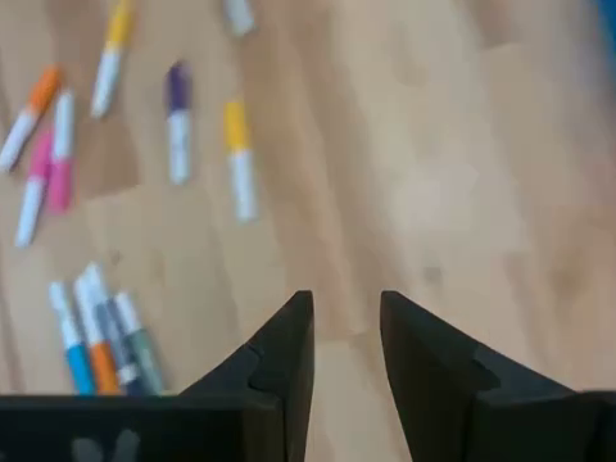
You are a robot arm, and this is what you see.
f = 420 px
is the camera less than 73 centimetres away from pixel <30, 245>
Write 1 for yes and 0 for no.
1
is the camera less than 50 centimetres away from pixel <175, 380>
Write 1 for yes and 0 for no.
1
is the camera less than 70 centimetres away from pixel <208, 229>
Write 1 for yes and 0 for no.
1
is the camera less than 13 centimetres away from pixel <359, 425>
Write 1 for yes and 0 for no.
0
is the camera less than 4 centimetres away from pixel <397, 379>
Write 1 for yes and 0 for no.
0
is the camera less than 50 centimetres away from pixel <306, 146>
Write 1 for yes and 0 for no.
1
